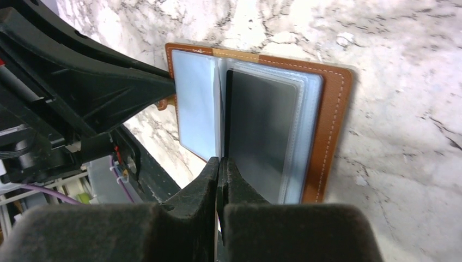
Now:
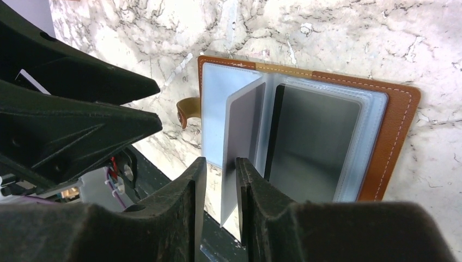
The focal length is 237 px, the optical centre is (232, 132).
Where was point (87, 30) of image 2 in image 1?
[89, 10]
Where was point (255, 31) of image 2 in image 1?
[276, 35]
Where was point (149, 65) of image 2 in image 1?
[152, 57]
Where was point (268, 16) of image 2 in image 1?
[295, 17]
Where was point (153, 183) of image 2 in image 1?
[157, 178]
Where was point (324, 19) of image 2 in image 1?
[372, 31]
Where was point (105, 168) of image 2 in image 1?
[110, 157]
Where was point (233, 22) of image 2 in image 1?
[250, 19]
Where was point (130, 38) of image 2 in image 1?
[132, 24]
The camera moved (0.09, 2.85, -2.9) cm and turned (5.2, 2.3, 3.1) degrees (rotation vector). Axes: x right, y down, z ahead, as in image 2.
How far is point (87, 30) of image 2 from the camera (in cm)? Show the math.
Same point in image 1: (89, 10)
Lens distortion: small
Corrected for the turn = (89, 10) rotated by (-5.2, -2.3, -3.1) degrees = (76, 41)
Disparity in x = 76 − 87 = -11 px
Pixels from centre = 76 − 232 = -156 px
Depth = (focal length × move right − pixels from centre × move ahead) ÷ disparity = (237 × 0.09 − (-156) × (-2.9)) ÷ (-11) = (21.33 − 452.4) ÷ (-11) = -431.07 ÷ (-11) = 39.2 cm
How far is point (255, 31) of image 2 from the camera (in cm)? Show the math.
Same point in image 1: (276, 35)
Lens distortion: small
Corrected for the turn = (276, 35) rotated by (-5.2, -2.3, -3.1) degrees = (260, 58)
Disparity in y = 58 − 31 = 27 px
Pixels from centre = 58 − 132 = -74 px
Depth = (focal length × move down − pixels from centre × move ahead) ÷ disparity = (237 × 2.85 − (-74) × (-2.9)) ÷ 27 = (675.45 − 214.6) ÷ 27 = 460.85 ÷ 27 = 17.1 cm
